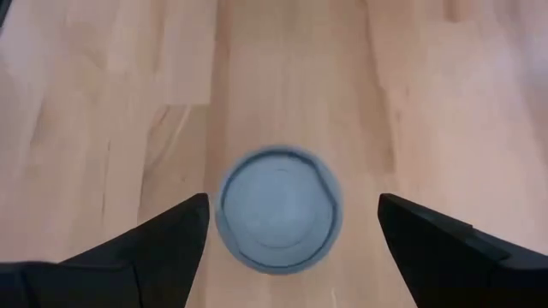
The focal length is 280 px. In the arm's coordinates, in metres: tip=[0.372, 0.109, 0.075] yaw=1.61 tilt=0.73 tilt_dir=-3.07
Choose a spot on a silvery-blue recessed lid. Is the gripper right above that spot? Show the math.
Silvery-blue recessed lid: pixel (278, 215)
Where the gripper would land: (294, 216)
Offset right in the image ≈ -0.008 m
Offset up in the image ≈ 0.000 m
Image right, in the arm's axes = (cos(yaw), sin(yaw)) = (cos(1.61), sin(1.61)) = (-0.039, 0.999)
Image up, in the arm's axes = (-sin(yaw), cos(yaw)) = (-0.999, -0.039)
Move = offset right · image right + offset up · image up = -0.008 · (-0.039, 0.999) + 0.000 · (-0.999, -0.039) = (0.000, -0.008) m
Target = tip + move = (0.372, 0.109) + (0.000, -0.008) = (0.372, 0.101) m
Distance to move = √(0.000² + (-0.008)²) = 0.008 m
Lined up (within 0.02 m)? 0.008 < 0.02, so yes
